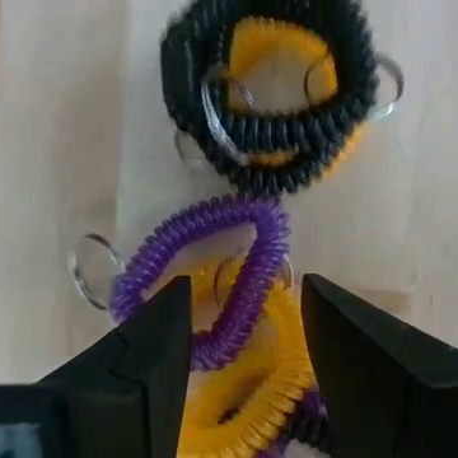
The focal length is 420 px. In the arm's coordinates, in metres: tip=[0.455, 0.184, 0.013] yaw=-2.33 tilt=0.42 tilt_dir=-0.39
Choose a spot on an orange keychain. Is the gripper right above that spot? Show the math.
Orange keychain: pixel (248, 374)
Going straight down, the gripper lands at: (255, 298)
Gap right in the image ~ -0.003 m
Gap up in the image ~ -0.022 m
Image right, in the arm's axes = (cos(yaw), sin(yaw)) = (cos(-2.33), sin(-2.33)) = (-0.688, -0.725)
Image up, in the arm's axes = (-sin(yaw), cos(yaw)) = (0.725, -0.688)
Move = gap right * image right + gap up * image up = -0.003 * (-0.688, -0.725) + (-0.022) * (0.725, -0.688) = (-0.014, 0.017) m
Goal = tip + move = (0.455, 0.184) + (-0.014, 0.017) = (0.441, 0.201) m
Length of the move = sqrt((-0.014)**2 + 0.017**2) = 0.022 m
Lined up (within 0.02 m)? 0.022 >= 0.02, so no
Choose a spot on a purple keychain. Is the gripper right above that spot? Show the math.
Purple keychain: pixel (218, 275)
Going straight down, the gripper lands at: (255, 298)
Gap right in the image ~ -0.011 m
Gap up in the image ~ 0.005 m
Image right, in the arm's axes = (cos(yaw), sin(yaw)) = (cos(-2.33), sin(-2.33)) = (-0.688, -0.725)
Image up, in the arm's axes = (-sin(yaw), cos(yaw)) = (0.725, -0.688)
Move = gap right * image right + gap up * image up = -0.011 * (-0.688, -0.725) + 0.005 * (0.725, -0.688) = (0.011, 0.005) m
Goal = tip + move = (0.455, 0.184) + (0.011, 0.005) = (0.466, 0.189) m
Length of the move = sqrt(0.011**2 + 0.005**2) = 0.012 m
Lined up (within 0.02 m)? 0.012 < 0.02, so yes
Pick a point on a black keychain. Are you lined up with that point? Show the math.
Black keychain: pixel (275, 121)
Going straight down, the gripper lands at: (255, 298)
Gap right in the image ~ 0.005 m
Gap up in the image ~ 0.042 m
Image right, in the arm's axes = (cos(yaw), sin(yaw)) = (cos(-2.33), sin(-2.33)) = (-0.688, -0.725)
Image up, in the arm's axes = (-sin(yaw), cos(yaw)) = (0.725, -0.688)
Move = gap right * image right + gap up * image up = 0.005 * (-0.688, -0.725) + 0.042 * (0.725, -0.688) = (0.027, -0.033) m
Goal = tip + move = (0.455, 0.184) + (0.027, -0.033) = (0.482, 0.151) m
Length of the move = sqrt(0.027**2 + (-0.033)**2) = 0.043 m
Lined up (within 0.02 m)? 0.043 >= 0.02, so no
